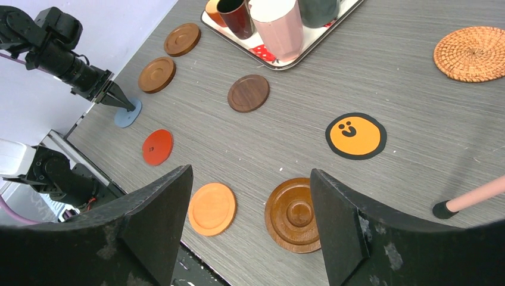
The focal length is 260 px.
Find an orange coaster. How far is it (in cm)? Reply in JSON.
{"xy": [211, 208], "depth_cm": 43.8}
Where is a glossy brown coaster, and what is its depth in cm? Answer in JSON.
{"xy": [295, 214], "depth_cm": 38.3}
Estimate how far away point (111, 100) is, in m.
0.581
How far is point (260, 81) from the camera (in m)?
0.523
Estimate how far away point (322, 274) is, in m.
0.342
